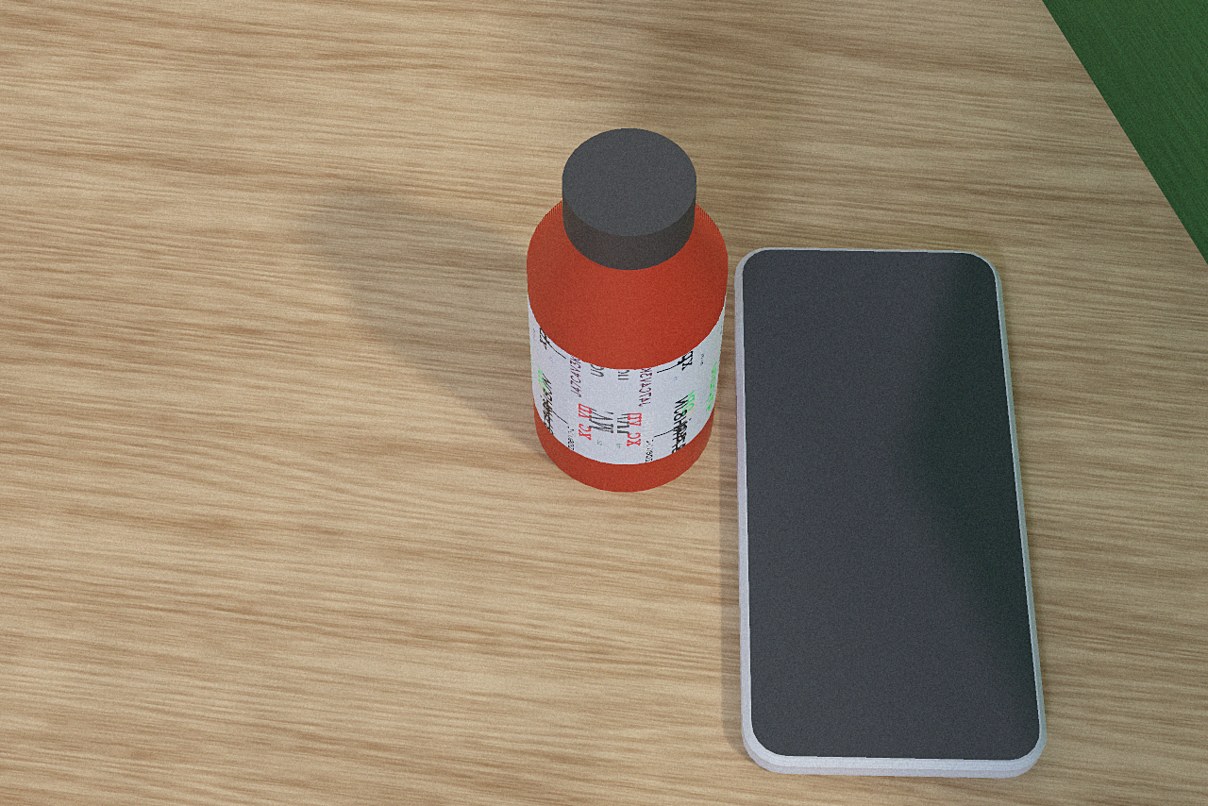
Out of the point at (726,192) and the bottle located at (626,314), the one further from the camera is the point at (726,192).
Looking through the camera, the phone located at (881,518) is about 504 millimetres away.
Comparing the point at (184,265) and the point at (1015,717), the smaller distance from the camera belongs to the point at (1015,717).
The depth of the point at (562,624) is 498 millimetres.
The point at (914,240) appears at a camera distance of 559 millimetres.
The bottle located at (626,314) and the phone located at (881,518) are 97 millimetres apart.
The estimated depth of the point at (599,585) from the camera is 503 millimetres.
